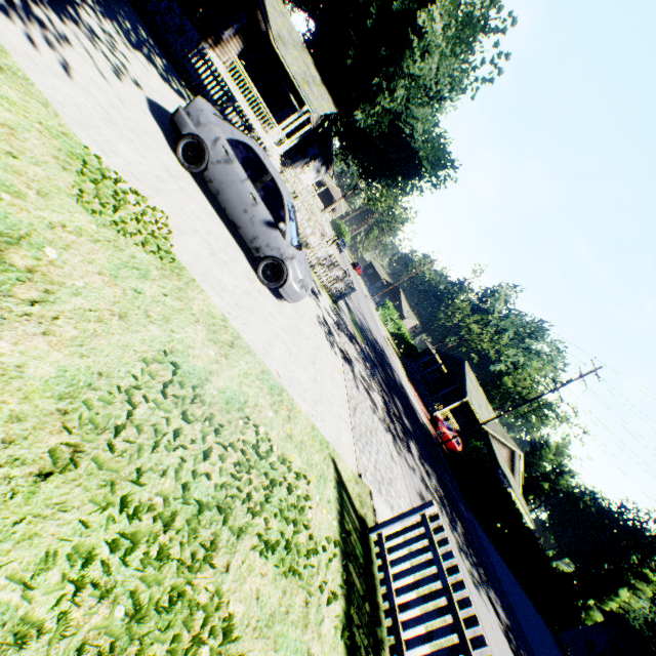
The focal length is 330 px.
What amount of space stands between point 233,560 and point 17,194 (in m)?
3.77

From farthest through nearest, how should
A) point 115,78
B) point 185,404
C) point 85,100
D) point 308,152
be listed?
1. point 308,152
2. point 115,78
3. point 85,100
4. point 185,404

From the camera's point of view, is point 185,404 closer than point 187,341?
Yes

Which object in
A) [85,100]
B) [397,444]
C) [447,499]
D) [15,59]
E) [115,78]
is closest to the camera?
[15,59]

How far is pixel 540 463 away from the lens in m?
66.1

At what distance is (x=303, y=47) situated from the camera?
24297mm

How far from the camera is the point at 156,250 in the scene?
14.6 ft

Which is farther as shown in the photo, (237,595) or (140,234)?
(140,234)

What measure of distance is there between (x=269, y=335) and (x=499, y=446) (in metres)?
39.7

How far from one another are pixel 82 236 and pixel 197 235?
8.87 ft

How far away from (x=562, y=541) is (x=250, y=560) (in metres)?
105

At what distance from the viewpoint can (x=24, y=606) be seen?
5.37ft

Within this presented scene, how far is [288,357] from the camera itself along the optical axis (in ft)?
22.4

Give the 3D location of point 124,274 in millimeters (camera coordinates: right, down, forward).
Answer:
(-2251, -595, 3629)

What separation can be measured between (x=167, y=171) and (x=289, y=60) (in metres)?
20.3

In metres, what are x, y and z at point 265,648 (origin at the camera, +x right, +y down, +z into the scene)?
(-0.52, 2.66, 2.73)

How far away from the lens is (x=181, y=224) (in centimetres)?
561

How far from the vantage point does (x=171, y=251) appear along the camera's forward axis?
4.71m

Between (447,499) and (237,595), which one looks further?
(447,499)

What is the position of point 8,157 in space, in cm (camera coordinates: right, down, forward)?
(-297, -159, 305)

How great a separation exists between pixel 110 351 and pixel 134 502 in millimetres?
1300

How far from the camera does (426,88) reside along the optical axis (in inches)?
1033

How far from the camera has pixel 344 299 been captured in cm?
2130
